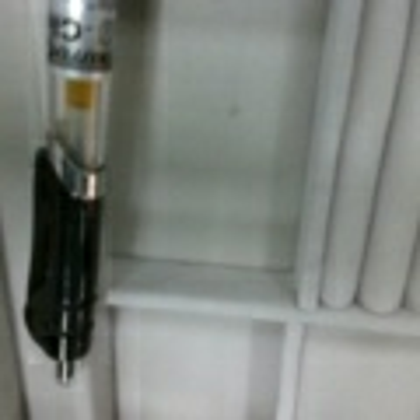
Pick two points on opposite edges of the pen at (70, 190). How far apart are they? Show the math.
Real size ≈ 1.4 cm
Edge pixels: (37, 188), (104, 193)
Size in the image = √((104 − 37)² + (193 − 188)²) = 67 px
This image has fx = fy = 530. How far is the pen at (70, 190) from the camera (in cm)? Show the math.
Distance = focal length × real size / size in the image = 530 × 1.4 / 67 = 11.1 cm
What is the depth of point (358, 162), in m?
0.112
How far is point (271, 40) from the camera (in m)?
0.117
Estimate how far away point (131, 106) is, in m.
0.127
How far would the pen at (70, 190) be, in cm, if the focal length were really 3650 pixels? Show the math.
Distance = focal length × real size / size in the image = 3650 × 1.4 / 67 = 76.3 cm
